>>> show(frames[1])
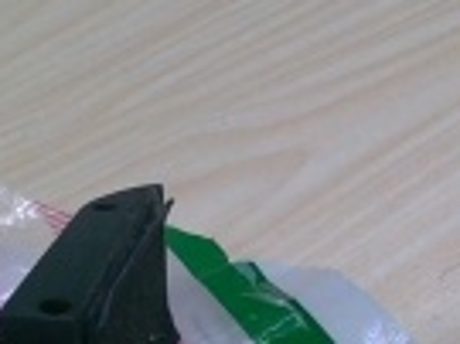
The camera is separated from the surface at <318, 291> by 5.6 in.
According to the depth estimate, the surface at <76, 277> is 3.2 in from the camera.
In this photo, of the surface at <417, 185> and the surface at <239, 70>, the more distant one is the surface at <239, 70>.
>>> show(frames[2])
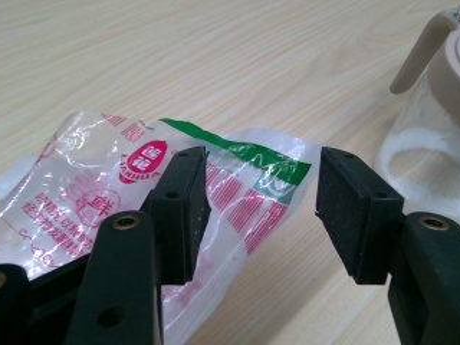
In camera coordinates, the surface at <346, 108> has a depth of 9.9 in.
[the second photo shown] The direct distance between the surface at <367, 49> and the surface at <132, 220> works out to 12.1 in.
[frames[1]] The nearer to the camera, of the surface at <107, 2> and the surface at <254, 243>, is the surface at <254, 243>.
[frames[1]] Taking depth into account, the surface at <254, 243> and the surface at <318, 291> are 2.6 in apart.
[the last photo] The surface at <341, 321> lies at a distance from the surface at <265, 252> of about 2.1 in.
